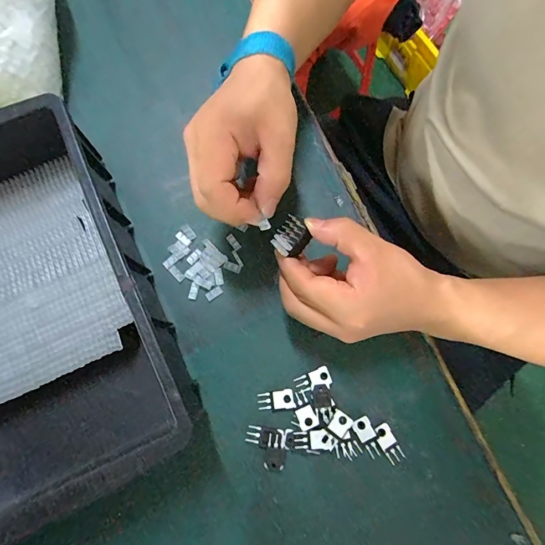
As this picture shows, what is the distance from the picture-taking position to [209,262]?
33.0 centimetres

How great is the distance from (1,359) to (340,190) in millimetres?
331

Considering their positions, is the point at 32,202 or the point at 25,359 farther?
the point at 32,202

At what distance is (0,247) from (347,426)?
0.334 metres

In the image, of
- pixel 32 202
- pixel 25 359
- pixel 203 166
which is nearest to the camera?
pixel 203 166

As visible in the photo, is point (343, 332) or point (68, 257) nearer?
point (343, 332)

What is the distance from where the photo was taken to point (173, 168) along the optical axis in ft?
1.161

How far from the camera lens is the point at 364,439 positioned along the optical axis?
289mm

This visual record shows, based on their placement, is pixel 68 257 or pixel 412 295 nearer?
pixel 412 295

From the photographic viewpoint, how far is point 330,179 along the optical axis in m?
0.349

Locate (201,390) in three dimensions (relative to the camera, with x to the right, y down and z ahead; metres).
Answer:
(-0.062, 0.104, 0.309)

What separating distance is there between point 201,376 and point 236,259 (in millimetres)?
110

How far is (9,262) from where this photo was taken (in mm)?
304

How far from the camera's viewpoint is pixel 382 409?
11.71 inches

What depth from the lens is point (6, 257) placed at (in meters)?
0.305

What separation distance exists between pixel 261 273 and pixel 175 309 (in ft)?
0.280

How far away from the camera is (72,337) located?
28.9 cm

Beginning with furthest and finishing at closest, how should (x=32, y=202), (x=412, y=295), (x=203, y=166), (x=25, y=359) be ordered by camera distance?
1. (x=32, y=202)
2. (x=25, y=359)
3. (x=412, y=295)
4. (x=203, y=166)

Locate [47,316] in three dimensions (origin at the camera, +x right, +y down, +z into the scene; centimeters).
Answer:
(-18.9, 3.7, 29.4)

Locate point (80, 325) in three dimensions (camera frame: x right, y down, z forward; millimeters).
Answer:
(-160, 44, 291)

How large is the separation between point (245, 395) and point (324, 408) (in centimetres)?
6.9

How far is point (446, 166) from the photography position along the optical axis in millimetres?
338

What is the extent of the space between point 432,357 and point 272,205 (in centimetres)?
19.4
